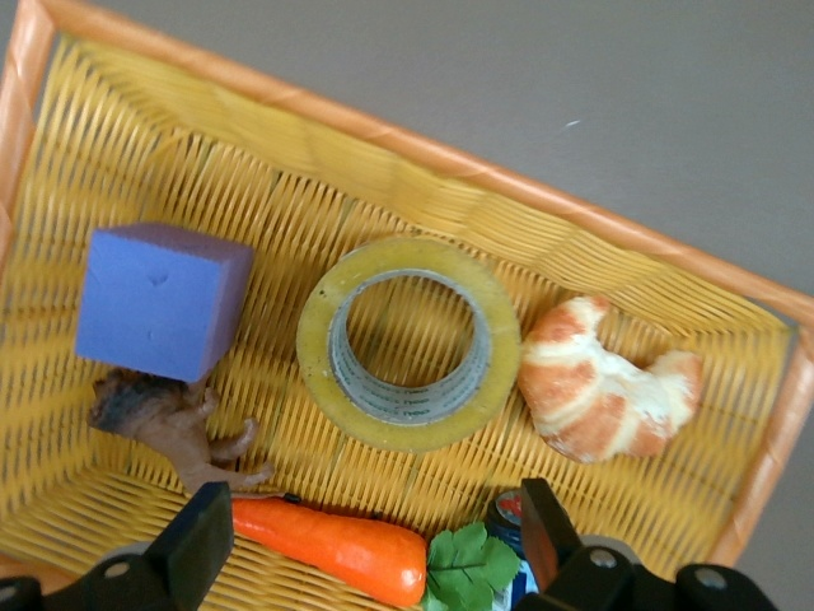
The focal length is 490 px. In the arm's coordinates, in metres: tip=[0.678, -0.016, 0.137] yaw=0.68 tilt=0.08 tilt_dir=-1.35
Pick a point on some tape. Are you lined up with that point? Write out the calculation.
Tape: at (410, 345)
Where the gripper would land: (397, 364)
Gap right in the picture ≈ 0.008 m
Gap up in the picture ≈ 0.012 m
Picture right, in the arm's axes = (cos(yaw), sin(yaw)) = (cos(0.68), sin(0.68)) = (0.778, 0.629)
Picture up, in the arm's axes = (-sin(yaw), cos(yaw)) = (-0.629, 0.778)
Move = gap right · picture right + gap up · picture up = 0.008 · (0.778, 0.629) + 0.012 · (-0.629, 0.778) = (-0.001, 0.014) m
Goal = tip + move = (0.678, -0.016) + (-0.001, 0.014) = (0.677, -0.002) m
Distance to move = √((-0.001)² + 0.014²) = 0.014 m
Lined up (within 0.02 m)? 0.014 < 0.02, so yes
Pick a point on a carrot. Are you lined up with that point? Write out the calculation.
Carrot: at (332, 544)
Where the gripper would land: (397, 364)
Gap right in the picture ≈ -0.038 m
Gap up in the picture ≈ -0.101 m
Picture right, in the arm's axes = (cos(yaw), sin(yaw)) = (cos(0.68), sin(0.68)) = (0.778, 0.629)
Picture up, in the arm's axes = (-sin(yaw), cos(yaw)) = (-0.629, 0.778)
Move = gap right · picture right + gap up · picture up = -0.038 · (0.778, 0.629) + (-0.101) · (-0.629, 0.778) = (0.034, -0.102) m
Goal = tip + move = (0.678, -0.016) + (0.034, -0.102) = (0.712, -0.118) m
Distance to move = √(0.034² + (-0.102)²) = 0.108 m
Lined up (within 0.02 m)? 0.108 ≥ 0.02, so no
